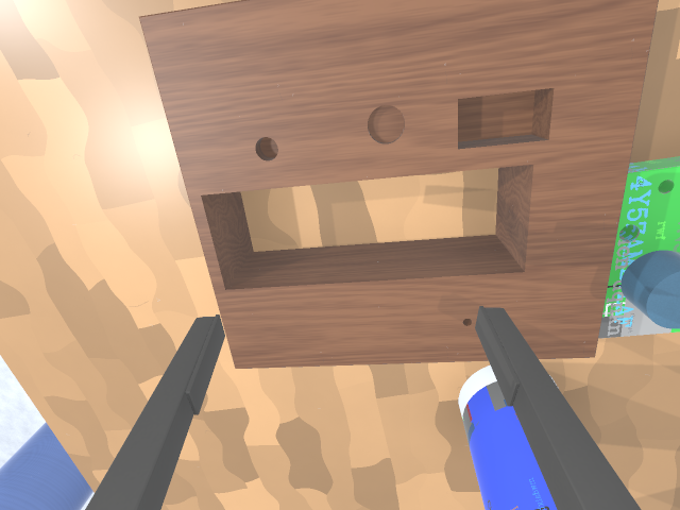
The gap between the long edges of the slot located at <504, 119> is 0.018 m.
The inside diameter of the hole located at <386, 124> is 0.015 m.
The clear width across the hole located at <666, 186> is 0.007 m.
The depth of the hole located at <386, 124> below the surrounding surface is 0.004 m.
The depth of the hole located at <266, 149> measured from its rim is 0.007 m.
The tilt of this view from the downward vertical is 24 degrees.
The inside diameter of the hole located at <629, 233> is 0.009 m.
